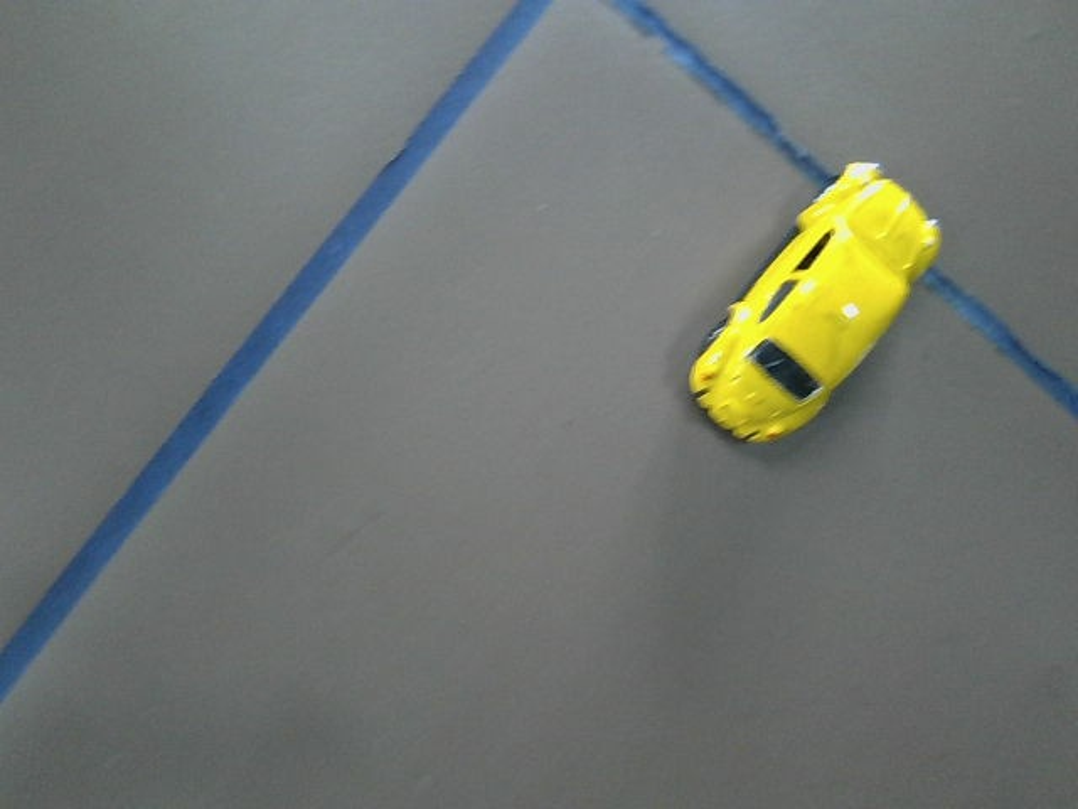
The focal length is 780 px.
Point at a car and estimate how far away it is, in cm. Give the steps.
Position in the image: (802, 327)
Endpoints: (724, 429), (904, 189)
Size in the image = sqrt((904 - 724)**2 + (429 - 189)**2) = 300 px
True size ~ 10.6 cm
Distance from the camera = focal length * true size / size in the image = 780 * 10.6 / 300 = 27.6 cm
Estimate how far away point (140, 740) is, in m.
0.258
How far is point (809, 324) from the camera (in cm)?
26.2
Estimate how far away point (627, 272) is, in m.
0.289
